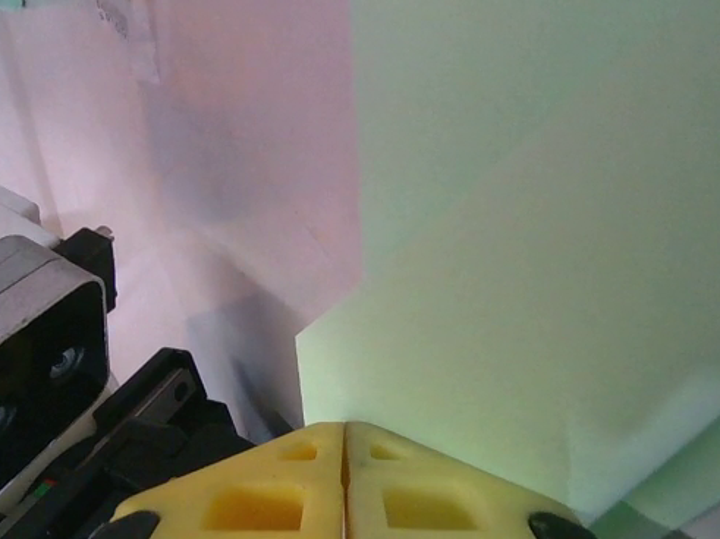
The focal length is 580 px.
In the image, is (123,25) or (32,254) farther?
(123,25)

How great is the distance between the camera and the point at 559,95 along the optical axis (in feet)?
0.22

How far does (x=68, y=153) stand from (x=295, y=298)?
0.36 metres

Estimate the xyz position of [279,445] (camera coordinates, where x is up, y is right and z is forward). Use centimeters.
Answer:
(-2.5, -1.1, 8.2)

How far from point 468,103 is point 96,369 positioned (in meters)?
0.10

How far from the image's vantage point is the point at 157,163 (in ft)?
0.72

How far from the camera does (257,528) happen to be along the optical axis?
0.07 m

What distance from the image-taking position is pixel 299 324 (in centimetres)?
14.9

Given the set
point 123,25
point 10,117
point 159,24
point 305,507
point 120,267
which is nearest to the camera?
point 305,507

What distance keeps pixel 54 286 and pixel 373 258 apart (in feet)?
0.21

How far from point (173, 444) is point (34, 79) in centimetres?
45.8

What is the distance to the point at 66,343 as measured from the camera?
11.8 cm

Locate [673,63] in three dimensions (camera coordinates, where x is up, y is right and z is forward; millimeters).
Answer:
(20, 30, 55)

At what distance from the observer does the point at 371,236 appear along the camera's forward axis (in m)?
0.11

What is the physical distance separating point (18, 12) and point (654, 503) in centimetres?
54.9

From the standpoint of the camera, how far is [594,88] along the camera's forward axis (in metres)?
0.06

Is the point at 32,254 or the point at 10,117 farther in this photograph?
the point at 10,117

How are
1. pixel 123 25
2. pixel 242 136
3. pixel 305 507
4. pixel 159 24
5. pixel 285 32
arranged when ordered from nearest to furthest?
pixel 305 507 → pixel 285 32 → pixel 242 136 → pixel 159 24 → pixel 123 25

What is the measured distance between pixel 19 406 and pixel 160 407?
0.224 feet

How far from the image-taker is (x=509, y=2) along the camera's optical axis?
0.07 meters

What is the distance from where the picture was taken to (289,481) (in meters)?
0.07

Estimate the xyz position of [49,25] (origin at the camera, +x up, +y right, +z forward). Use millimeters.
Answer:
(155, -197, 347)
